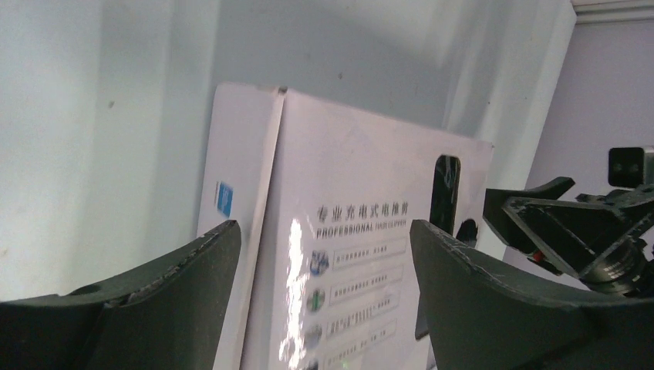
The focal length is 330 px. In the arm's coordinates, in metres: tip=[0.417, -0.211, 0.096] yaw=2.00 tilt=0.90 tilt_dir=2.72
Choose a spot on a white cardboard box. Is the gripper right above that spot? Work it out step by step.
White cardboard box: at (332, 307)
Spot straight below the gripper: (304, 217)
Gap right in the image ~ 0.015 m
Gap up in the image ~ -0.059 m
Image right, in the arm's axes = (cos(yaw), sin(yaw)) = (cos(2.00), sin(2.00)) = (-0.416, 0.909)
Image up, in the arm's axes = (-sin(yaw), cos(yaw)) = (-0.909, -0.416)
Move = gap right * image right + gap up * image up = 0.015 * (-0.416, 0.909) + (-0.059) * (-0.909, -0.416) = (0.047, 0.038) m
Target = tip + move = (0.417, -0.211) + (0.047, 0.038) = (0.464, -0.173) m
Length of the move = sqrt(0.047**2 + 0.038**2) = 0.060 m
Lined up (within 0.02 m)? 0.060 >= 0.02, so no
